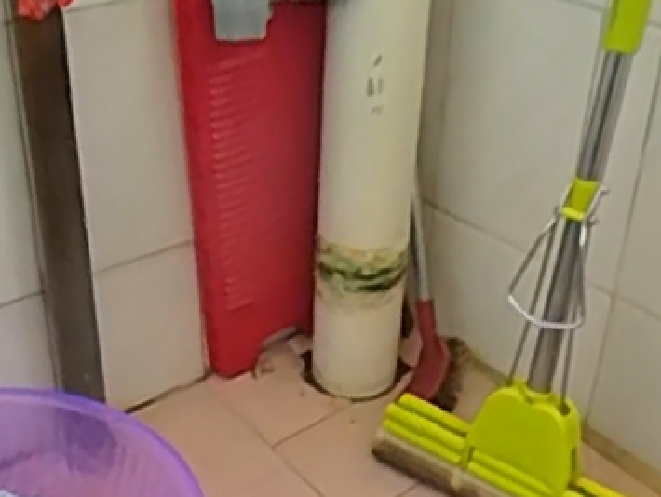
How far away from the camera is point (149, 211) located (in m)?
1.154

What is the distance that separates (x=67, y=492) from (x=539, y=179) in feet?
2.168

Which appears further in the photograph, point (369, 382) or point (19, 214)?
point (369, 382)

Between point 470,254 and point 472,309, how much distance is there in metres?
0.078

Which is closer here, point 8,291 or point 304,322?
point 8,291

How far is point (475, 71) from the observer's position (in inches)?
48.40

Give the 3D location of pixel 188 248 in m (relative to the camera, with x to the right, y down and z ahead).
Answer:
(-0.165, 0.000, 1.220)

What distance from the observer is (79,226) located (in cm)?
113.0

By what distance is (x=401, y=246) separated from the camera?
124.8cm

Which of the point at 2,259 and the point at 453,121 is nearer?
the point at 2,259

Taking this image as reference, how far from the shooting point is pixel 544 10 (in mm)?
1168

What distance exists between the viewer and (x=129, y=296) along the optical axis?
1.223 m

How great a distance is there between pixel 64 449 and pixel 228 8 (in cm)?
48.8

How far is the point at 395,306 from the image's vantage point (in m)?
1.279

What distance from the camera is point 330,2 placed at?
108.6 cm

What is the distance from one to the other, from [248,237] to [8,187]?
299mm

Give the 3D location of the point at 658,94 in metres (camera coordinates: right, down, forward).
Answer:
(0.315, -0.148, 1.040)

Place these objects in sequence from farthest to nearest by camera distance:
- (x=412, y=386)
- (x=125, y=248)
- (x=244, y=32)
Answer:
1. (x=412, y=386)
2. (x=125, y=248)
3. (x=244, y=32)

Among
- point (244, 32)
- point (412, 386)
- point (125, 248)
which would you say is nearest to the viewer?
point (244, 32)

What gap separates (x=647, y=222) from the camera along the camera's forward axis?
1.118 m

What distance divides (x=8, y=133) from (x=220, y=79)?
0.222m

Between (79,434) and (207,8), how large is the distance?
0.454m

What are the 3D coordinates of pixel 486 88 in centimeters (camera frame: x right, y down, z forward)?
(18.0, -18.5, 123.9)
